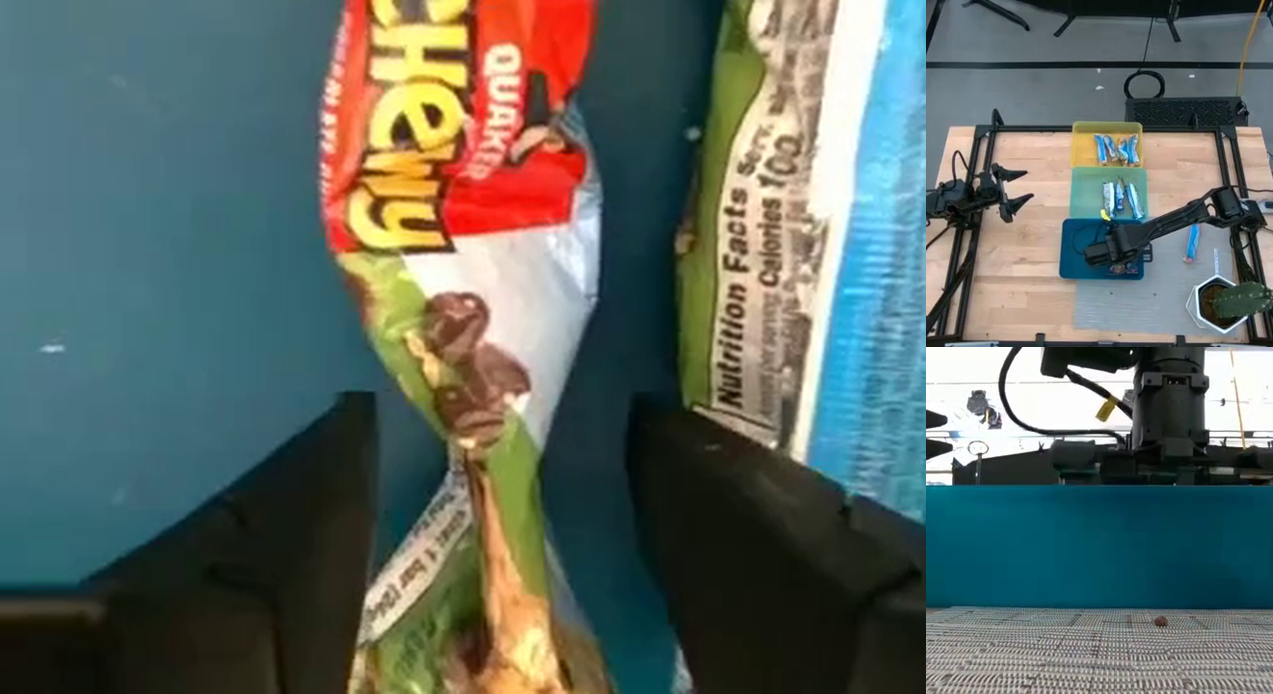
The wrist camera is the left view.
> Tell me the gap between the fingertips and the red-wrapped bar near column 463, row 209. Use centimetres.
3.6 cm.
